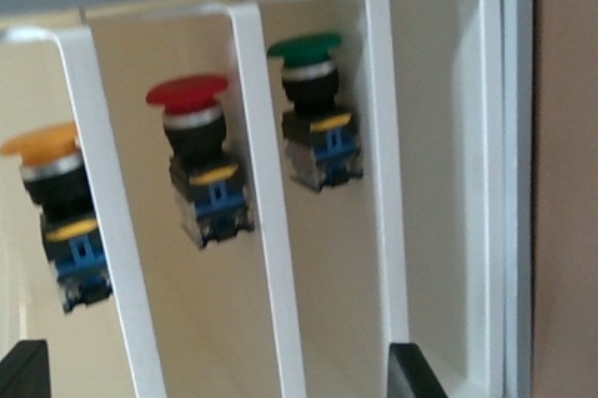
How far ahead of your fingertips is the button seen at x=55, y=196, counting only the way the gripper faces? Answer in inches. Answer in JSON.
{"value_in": 3.1}

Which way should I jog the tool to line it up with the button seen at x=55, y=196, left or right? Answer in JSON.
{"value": "left"}

